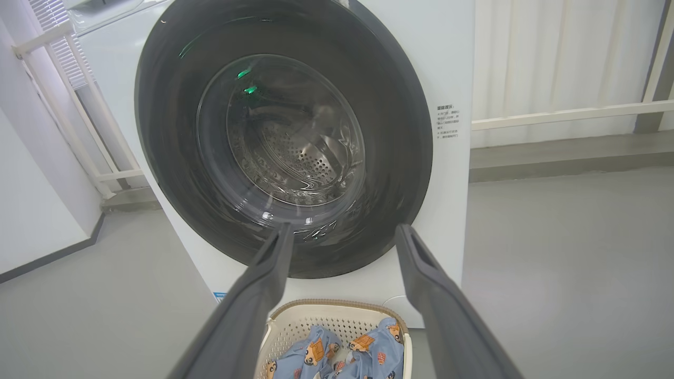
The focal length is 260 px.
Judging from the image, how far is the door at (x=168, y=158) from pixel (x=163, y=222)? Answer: 49.5 inches.
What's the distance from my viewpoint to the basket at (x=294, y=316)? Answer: 23.2 inches.
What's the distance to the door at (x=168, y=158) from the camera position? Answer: 18.1 inches.
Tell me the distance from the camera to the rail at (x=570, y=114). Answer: 44.7 inches.
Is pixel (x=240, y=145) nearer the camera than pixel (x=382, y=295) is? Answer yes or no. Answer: Yes.
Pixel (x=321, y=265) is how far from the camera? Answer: 19.7 inches.
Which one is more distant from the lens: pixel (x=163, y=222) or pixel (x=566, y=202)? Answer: Pixel (x=163, y=222).
